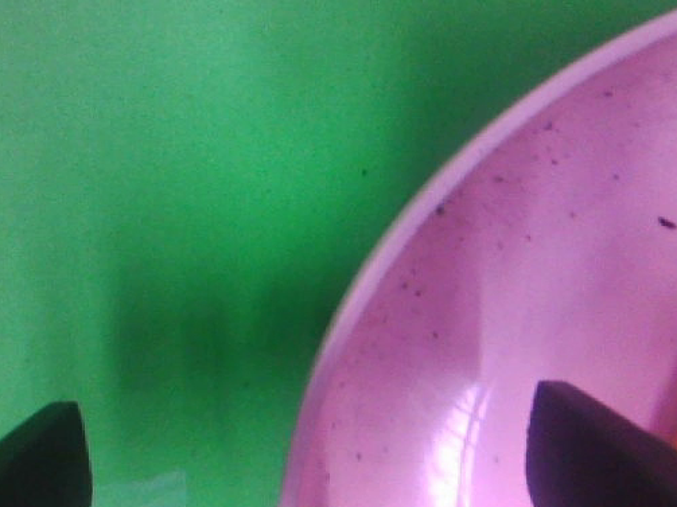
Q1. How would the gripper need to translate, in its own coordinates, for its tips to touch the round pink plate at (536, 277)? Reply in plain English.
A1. Head 50 mm to the right, 20 mm up and 26 mm forward.

